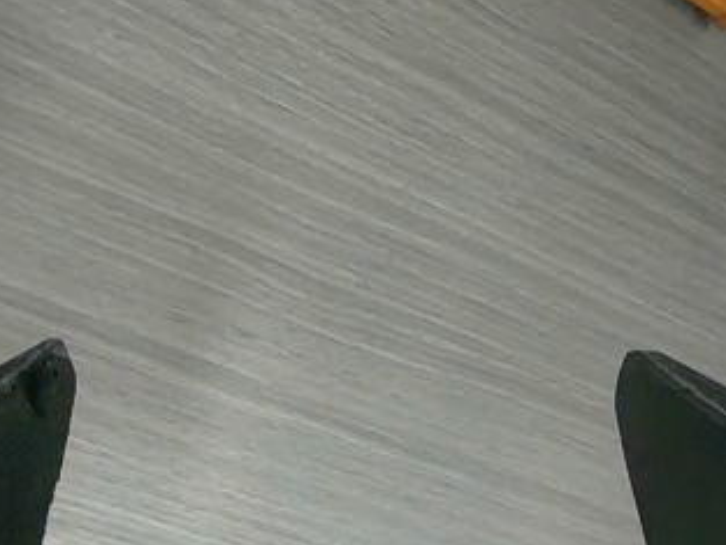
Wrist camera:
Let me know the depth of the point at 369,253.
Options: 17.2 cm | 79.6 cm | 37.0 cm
37.0 cm
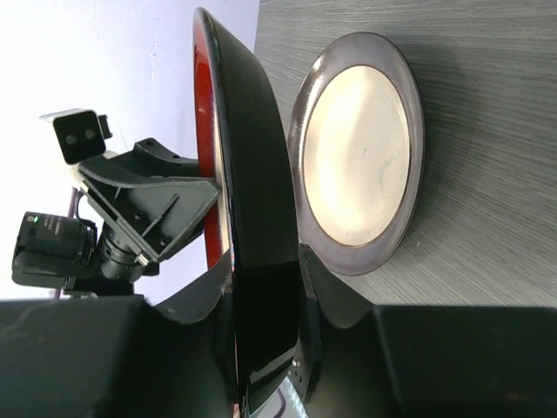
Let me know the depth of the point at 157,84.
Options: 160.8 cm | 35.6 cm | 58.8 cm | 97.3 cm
58.8 cm
